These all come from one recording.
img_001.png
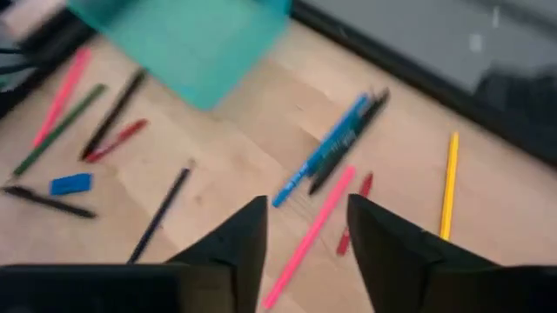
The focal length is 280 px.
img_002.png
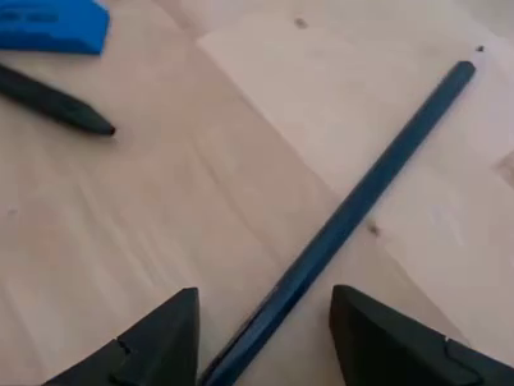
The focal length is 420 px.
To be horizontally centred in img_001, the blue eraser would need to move right.
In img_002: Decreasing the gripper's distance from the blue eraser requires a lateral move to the left.
